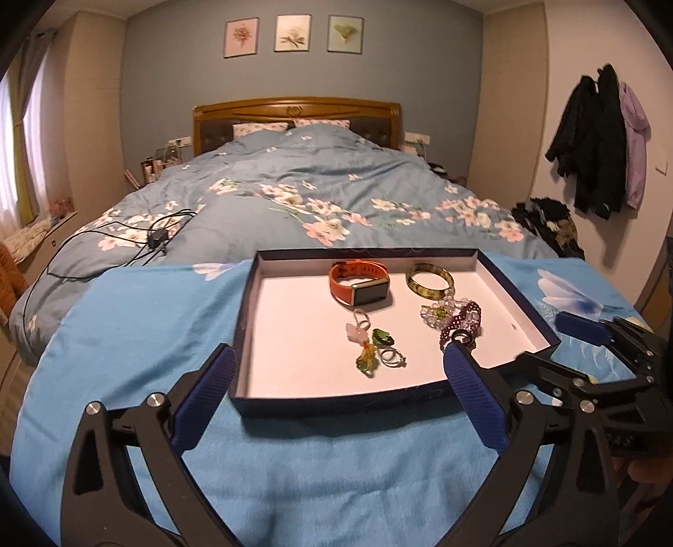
- Would the blanket near [139, 337] be more than 50 cm from the camera in this shot? (Y/N)
- N
- Guess how far the pink pendant near [356, 333] is from the lens. Tell me briefly.
- It's roughly 22.4 cm from the lens.
- Guess how far the spot at [401, 447] is from the lens. Tell me briefly.
- The depth is 14.3 cm.
- Roughly how much farther back than the dark-rimmed box lid near [248, 328] is the floral duvet near [295, 189]? Tell me briefly.
- Looks like 57.5 cm.
- I'd like the distance from the camera to the spot at [463, 335]. Tell me briefly.
- Its depth is about 23.0 cm.
- Out of the spot at [276, 202] and the spot at [144, 277], which one is the farther away? Tell me briefly.
- The spot at [276, 202] is further away.
